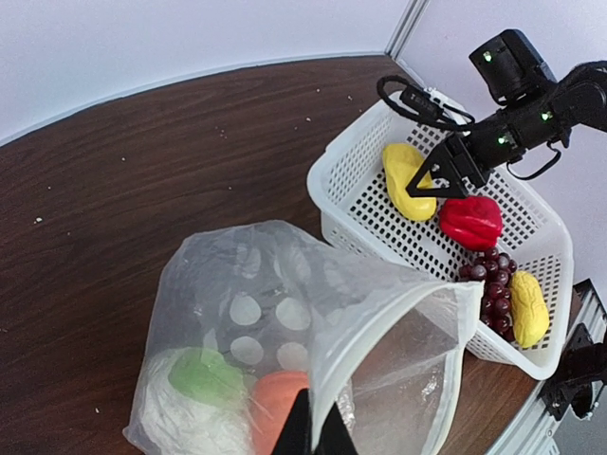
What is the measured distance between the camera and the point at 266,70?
514 millimetres

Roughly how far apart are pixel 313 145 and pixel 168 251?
0.252 m

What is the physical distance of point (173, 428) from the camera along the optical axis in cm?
18.1

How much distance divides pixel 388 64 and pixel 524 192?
16.93 inches

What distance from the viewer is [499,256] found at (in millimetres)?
378

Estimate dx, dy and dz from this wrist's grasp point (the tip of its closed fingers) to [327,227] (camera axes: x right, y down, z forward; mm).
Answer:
(15, -63, 222)

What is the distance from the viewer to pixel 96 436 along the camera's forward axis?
0.219m

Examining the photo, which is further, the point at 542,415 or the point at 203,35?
the point at 203,35

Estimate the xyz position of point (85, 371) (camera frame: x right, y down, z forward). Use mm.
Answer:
(-225, 133, 245)

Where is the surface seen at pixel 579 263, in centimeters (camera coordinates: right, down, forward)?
(55.5, 5.3, 49.8)

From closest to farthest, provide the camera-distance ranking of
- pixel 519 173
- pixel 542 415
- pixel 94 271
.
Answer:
pixel 94 271
pixel 542 415
pixel 519 173

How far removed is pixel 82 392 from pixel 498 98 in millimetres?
520

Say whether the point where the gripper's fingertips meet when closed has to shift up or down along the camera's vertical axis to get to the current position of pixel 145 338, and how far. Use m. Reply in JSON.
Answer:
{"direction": "down", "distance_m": 0.048}

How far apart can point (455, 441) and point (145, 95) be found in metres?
0.650

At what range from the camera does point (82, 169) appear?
0.340 meters

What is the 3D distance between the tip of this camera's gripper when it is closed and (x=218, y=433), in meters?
0.139

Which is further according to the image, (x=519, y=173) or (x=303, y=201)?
(x=519, y=173)

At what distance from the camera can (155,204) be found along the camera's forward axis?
0.347m

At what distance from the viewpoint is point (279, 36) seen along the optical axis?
508 millimetres

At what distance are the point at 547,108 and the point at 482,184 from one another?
4.41 inches

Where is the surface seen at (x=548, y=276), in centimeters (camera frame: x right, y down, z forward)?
(32.5, 5.4, 35.3)

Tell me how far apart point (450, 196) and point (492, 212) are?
0.319 feet

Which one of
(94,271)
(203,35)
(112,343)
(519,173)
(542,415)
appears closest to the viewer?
(112,343)

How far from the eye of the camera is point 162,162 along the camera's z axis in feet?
1.231

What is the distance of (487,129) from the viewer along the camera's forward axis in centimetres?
29.8

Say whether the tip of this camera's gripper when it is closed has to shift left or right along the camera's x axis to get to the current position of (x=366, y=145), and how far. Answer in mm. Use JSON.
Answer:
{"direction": "right", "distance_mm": 65}

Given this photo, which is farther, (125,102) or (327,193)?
(125,102)
